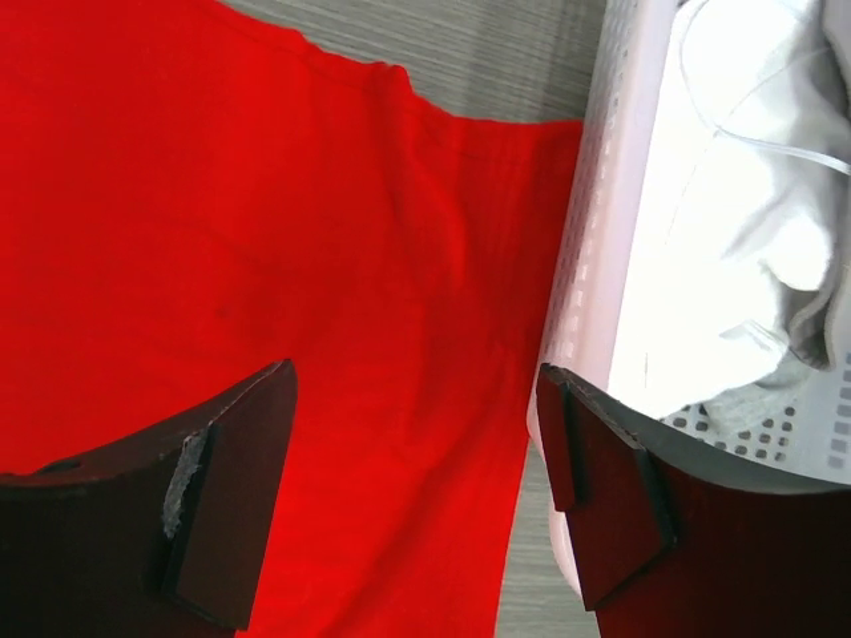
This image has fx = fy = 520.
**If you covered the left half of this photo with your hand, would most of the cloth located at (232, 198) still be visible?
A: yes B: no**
B

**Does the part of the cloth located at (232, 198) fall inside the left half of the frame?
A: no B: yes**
B

